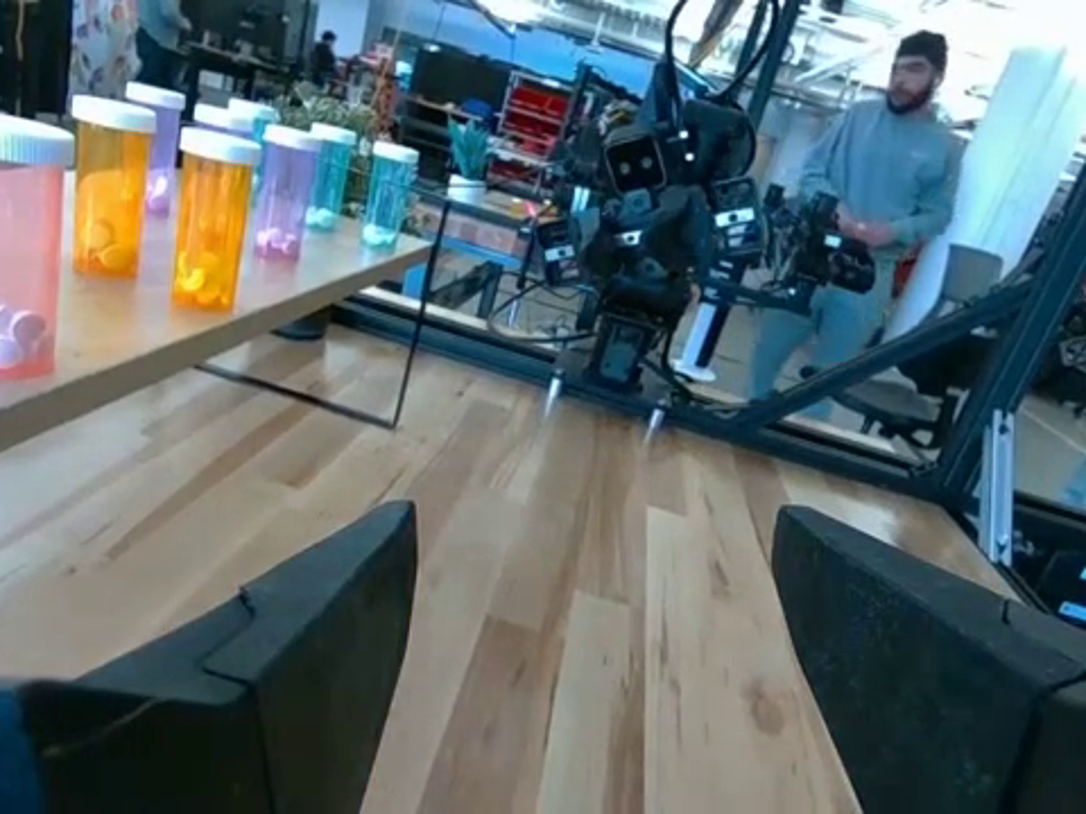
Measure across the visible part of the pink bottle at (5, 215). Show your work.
Actual size ≈ 6.4 cm
Edges: (5, 116), (5, 376)
Apparent size = 376 - 116 = 260 px
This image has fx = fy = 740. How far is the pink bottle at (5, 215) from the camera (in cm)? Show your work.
Depth = focal length × actual size / apparent size = 740 × 6.4 / 260 = 18.2 cm
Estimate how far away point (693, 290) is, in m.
0.695
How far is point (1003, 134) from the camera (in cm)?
372.5
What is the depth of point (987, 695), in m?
0.064
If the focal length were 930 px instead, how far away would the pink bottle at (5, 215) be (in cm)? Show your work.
Depth = focal length × actual size / apparent size = 930 × 6.4 / 260 = 22.9 cm
